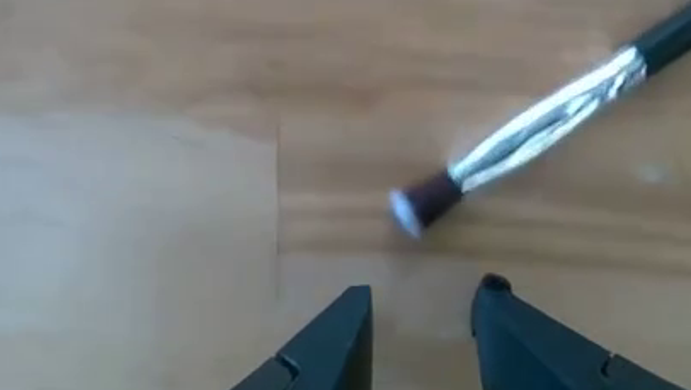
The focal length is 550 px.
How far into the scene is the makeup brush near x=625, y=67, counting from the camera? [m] The depth of the makeup brush near x=625, y=67 is 0.104 m.
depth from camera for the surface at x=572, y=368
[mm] In camera coordinates, the surface at x=572, y=368 has a depth of 69 mm.
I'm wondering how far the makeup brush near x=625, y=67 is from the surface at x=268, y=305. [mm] Going straight from the surface at x=268, y=305 to the makeup brush near x=625, y=67 covers 84 mm.
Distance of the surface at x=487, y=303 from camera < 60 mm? No
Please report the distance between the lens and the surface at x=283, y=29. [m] From the viewpoint of this photo, the surface at x=283, y=29 is 0.111 m away.
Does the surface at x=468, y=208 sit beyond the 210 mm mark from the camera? No
